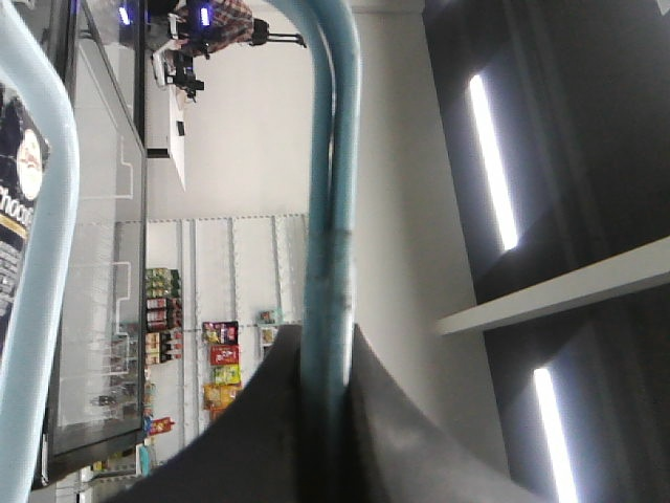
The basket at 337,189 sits 11 cm from the camera.
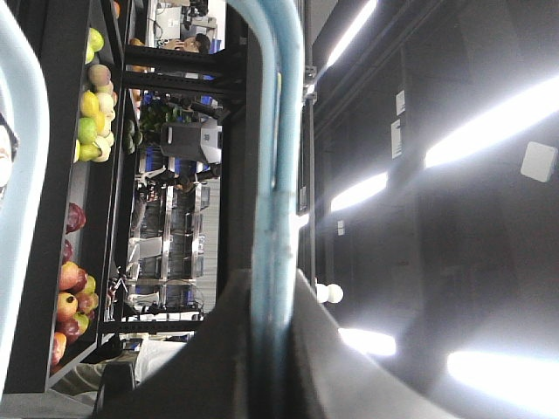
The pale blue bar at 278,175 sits 11 cm from the camera.
